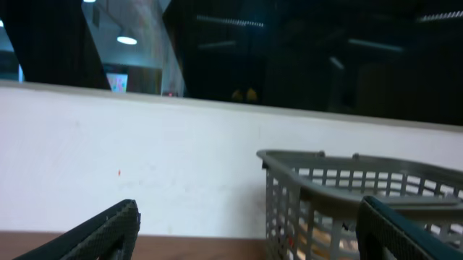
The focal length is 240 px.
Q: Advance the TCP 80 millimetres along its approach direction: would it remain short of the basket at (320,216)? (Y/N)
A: Y
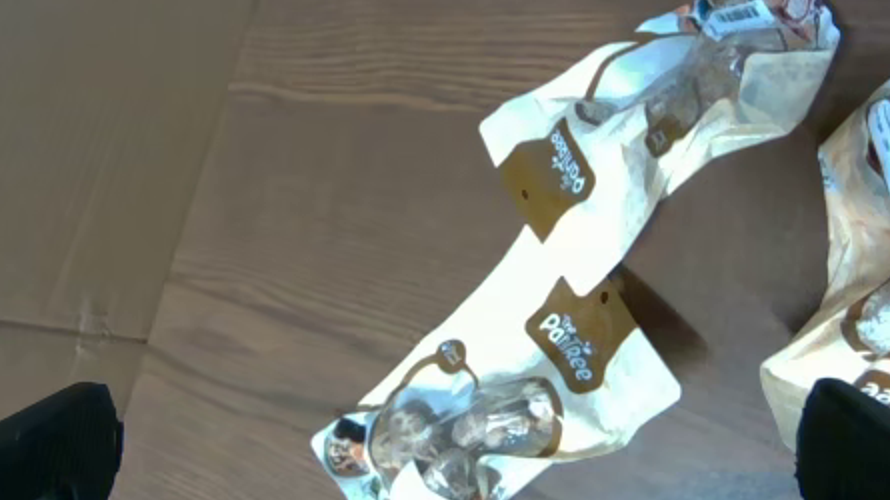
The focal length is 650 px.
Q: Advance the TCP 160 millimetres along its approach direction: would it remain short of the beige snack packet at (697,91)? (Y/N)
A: Y
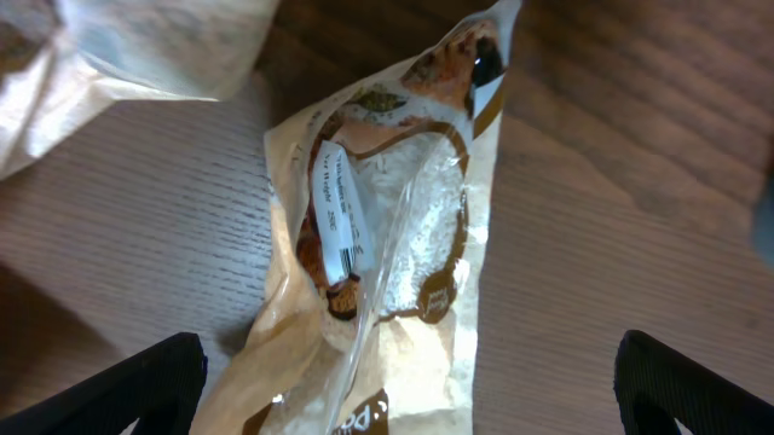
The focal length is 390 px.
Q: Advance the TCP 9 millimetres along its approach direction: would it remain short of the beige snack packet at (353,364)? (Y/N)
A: Y
